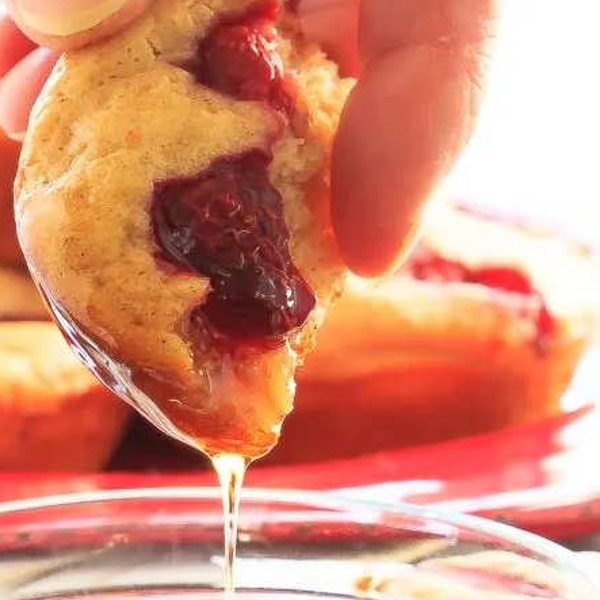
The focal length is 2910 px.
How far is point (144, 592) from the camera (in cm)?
41.1
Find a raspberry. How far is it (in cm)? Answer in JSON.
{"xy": [234, 247], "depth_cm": 36.3}
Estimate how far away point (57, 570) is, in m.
0.408
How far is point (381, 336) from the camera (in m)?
0.563
